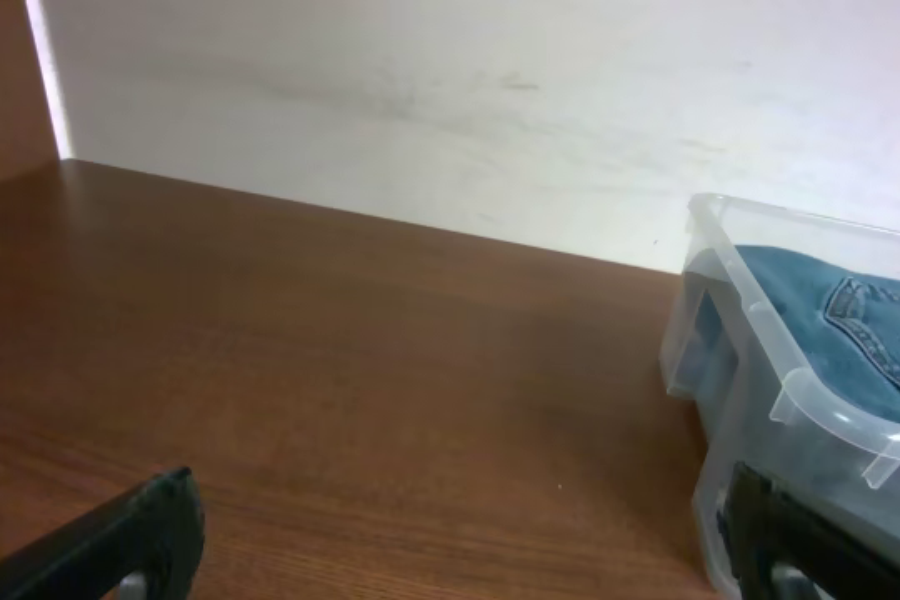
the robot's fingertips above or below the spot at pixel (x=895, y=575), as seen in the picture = above
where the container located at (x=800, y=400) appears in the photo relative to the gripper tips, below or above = above
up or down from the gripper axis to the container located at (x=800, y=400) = down
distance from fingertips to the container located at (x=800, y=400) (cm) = 18
